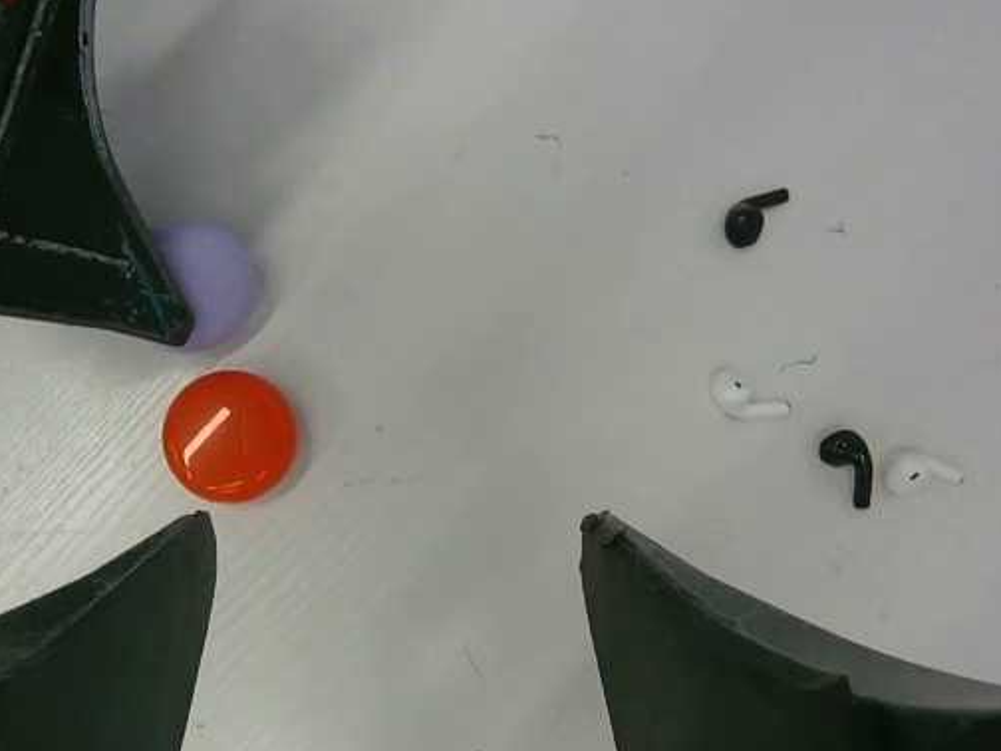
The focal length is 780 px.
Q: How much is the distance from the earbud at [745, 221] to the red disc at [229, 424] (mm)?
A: 216 millimetres.
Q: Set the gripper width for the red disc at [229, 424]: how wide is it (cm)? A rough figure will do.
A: 5 centimetres.
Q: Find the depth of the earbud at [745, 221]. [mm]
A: 306 millimetres.
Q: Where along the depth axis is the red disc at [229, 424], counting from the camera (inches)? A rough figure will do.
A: 11 inches.
